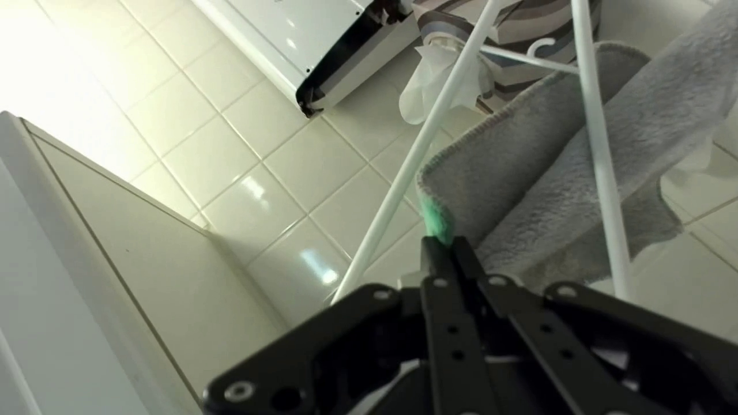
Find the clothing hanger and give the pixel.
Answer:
(427,129)

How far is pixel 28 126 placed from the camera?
0.316 m

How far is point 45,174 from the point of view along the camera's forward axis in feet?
0.933

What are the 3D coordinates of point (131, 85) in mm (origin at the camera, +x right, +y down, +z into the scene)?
(-389, -202, 683)

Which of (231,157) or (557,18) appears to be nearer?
(557,18)

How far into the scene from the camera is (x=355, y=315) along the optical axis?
0.109m

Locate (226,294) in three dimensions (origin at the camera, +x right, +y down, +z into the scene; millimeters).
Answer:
(-154, 89, 447)

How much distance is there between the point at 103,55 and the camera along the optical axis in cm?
71.0

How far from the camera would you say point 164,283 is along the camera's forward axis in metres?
0.319

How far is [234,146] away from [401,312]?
0.562 metres

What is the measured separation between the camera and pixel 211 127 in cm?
64.1

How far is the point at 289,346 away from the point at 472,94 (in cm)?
34.9

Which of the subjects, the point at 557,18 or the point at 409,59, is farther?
the point at 409,59

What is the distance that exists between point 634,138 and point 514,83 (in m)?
0.236

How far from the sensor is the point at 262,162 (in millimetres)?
613

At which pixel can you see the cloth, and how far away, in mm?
(507, 172), 180 mm

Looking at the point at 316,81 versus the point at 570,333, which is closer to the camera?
the point at 570,333

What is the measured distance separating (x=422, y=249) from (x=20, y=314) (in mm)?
242

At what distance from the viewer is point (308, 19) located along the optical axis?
535 millimetres
